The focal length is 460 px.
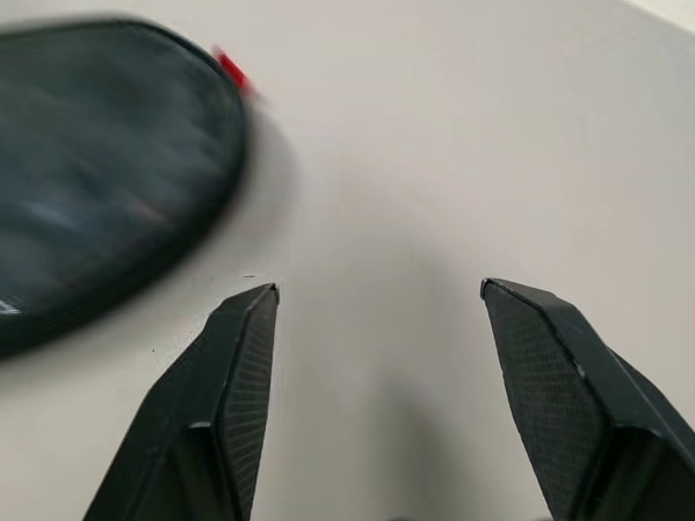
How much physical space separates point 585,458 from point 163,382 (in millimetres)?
61

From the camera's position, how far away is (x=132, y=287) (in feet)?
0.506

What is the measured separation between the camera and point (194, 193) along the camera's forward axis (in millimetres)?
174

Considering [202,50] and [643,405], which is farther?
[202,50]

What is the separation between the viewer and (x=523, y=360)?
0.082 metres

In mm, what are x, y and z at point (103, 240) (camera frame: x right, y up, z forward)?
(-84, 7, 155)

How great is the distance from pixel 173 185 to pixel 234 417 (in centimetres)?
13.1

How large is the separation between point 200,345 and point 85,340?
3.85 inches

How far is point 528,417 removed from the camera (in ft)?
0.264

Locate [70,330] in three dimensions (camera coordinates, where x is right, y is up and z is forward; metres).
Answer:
(-0.090, -0.023, 0.144)

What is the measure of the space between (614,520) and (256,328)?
61 millimetres

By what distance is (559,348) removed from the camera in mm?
69

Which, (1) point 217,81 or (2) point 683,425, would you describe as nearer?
(2) point 683,425

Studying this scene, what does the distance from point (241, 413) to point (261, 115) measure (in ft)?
0.594

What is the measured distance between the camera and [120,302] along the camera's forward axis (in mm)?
153

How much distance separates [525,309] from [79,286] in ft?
0.438

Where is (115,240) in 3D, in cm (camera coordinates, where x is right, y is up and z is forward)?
(-8.1, 0.7, 15.6)

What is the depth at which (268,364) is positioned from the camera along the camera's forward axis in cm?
9.0

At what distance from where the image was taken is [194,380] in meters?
0.065

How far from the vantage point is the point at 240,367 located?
6.9cm
